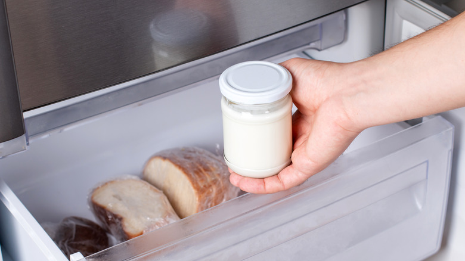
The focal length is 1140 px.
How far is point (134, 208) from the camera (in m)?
1.152
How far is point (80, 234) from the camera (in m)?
1.149
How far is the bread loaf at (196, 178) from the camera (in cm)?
117.9
